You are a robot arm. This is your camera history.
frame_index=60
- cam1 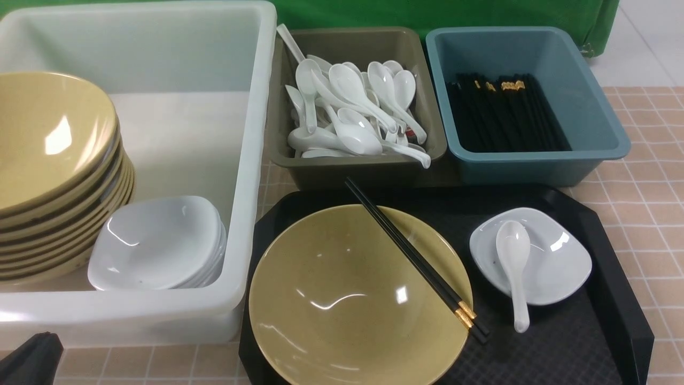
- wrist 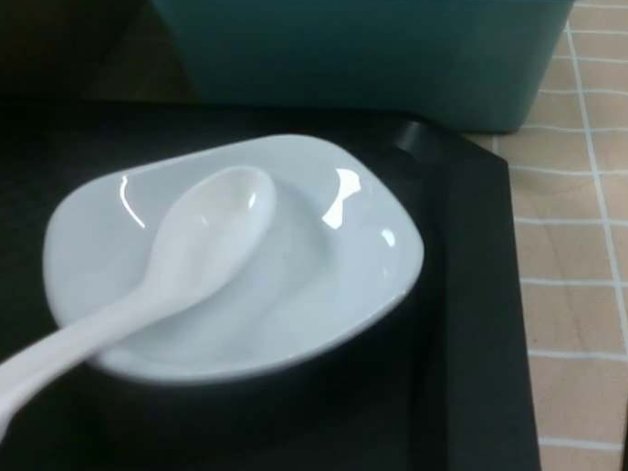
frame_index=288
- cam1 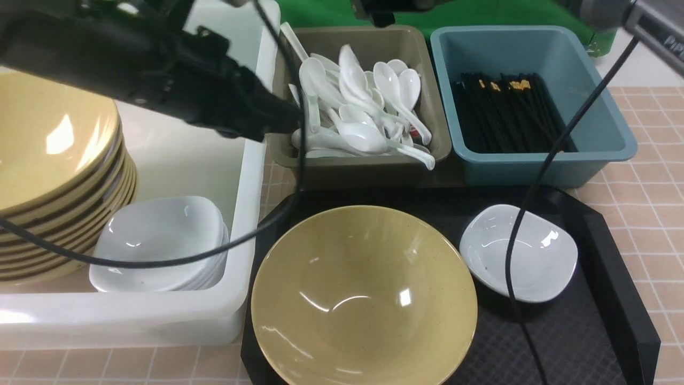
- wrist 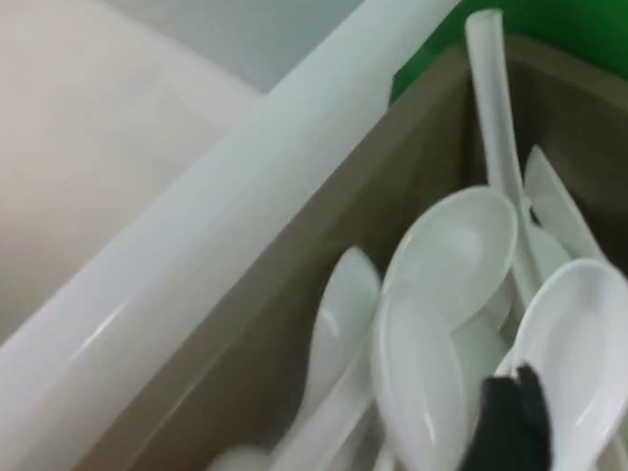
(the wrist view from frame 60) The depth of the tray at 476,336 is 26.4 centimeters.
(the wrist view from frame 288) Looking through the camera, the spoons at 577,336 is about 26.5 centimeters away.
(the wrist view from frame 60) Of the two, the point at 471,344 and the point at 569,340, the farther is the point at 569,340.
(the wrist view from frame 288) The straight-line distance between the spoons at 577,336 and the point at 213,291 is 12.0 centimeters.
